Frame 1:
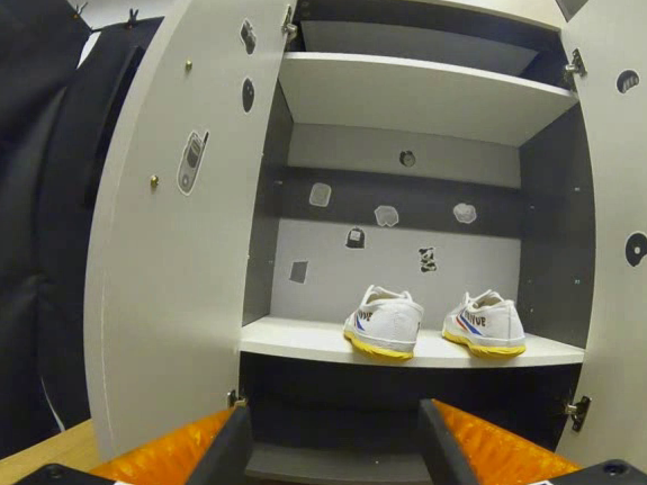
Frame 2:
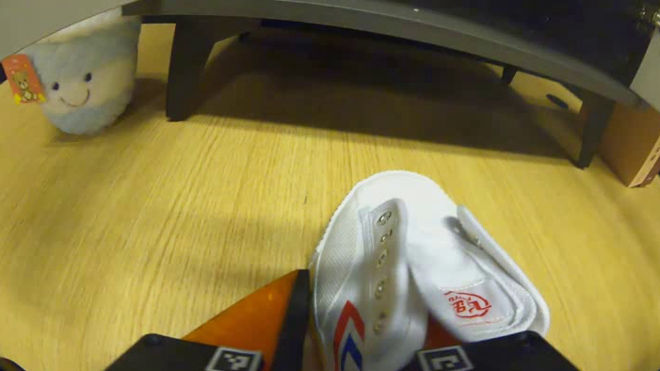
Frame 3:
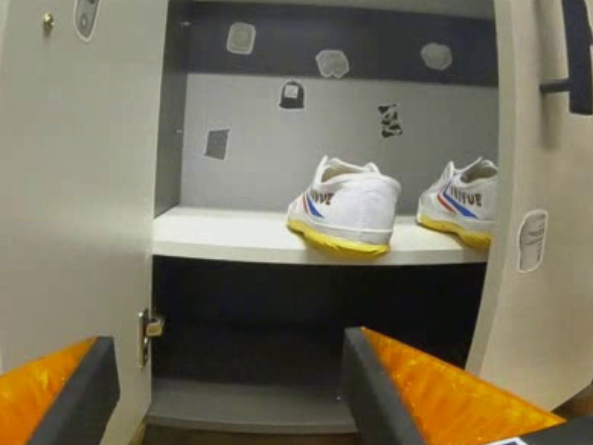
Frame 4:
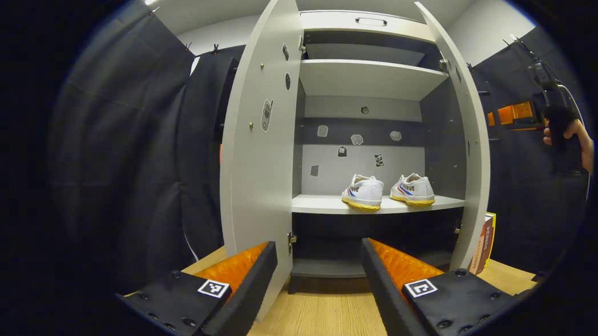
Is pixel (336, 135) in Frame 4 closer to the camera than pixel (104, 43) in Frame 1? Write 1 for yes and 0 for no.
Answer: 1
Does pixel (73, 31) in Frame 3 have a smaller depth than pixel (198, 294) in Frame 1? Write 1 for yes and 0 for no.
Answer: 1
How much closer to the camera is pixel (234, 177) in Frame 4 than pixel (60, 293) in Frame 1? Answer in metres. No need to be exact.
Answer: 0.63m
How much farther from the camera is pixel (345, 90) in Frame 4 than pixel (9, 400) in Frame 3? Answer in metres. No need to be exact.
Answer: 0.53m
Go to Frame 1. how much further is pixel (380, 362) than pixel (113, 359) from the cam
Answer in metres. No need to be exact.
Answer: 0.23m
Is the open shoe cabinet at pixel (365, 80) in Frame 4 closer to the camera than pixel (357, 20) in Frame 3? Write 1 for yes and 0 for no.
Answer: 1
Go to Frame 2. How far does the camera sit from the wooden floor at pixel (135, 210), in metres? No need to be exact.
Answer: 0.18m
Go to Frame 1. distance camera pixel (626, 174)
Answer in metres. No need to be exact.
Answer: 0.32m
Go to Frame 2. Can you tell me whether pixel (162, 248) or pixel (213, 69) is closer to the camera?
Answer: pixel (162, 248)
